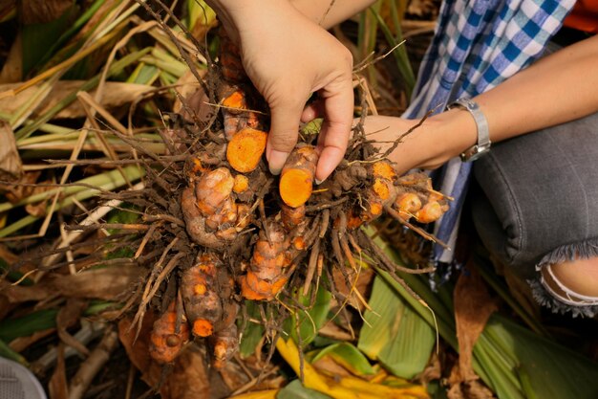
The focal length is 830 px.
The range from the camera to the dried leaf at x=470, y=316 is thirty-nine inches.
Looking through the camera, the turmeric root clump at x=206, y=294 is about twenty-nine inches away.
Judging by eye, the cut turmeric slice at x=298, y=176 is twenty-eight inches from the camera.
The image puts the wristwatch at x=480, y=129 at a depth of thirty-four inches.
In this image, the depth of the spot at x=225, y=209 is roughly twenty-nine inches.
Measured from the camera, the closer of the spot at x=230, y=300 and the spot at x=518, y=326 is the spot at x=230, y=300.
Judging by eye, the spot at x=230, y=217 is twenty-nine inches from the camera.
